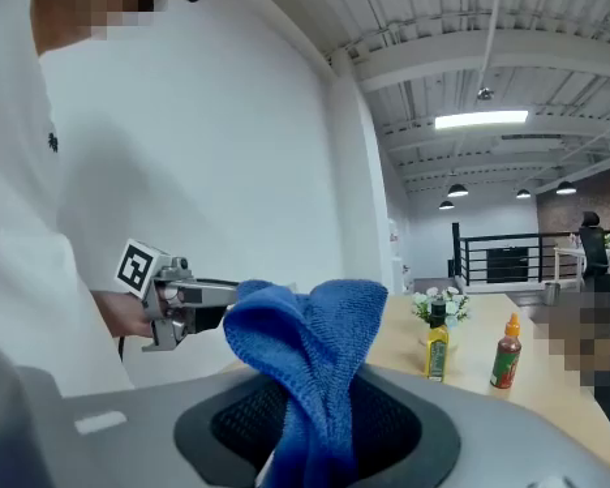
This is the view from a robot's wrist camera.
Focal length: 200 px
How far from point (205, 240) is the yellow bottle located at (434, 355)? [m] A rough figure will do.
Answer:
approx 0.68 m
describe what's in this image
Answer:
A wrist-camera view of a blue cloth in front of the gripper, with a person in white holding another gripper device on the left and a wooden table with two bottles and white flowers on the right, in a loft-like room.
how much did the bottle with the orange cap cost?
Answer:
Can't tell from the photo.
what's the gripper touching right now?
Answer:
A blue cloth.
How far is point (443, 359) located from point (231, 227)? [m] A rough figure will do.
Answer:
About 0.72 m.
which is nearer, point (205, 240) or the yellow bottle located at (434, 355)
Answer:
Should be the yellow bottle located at (434, 355).
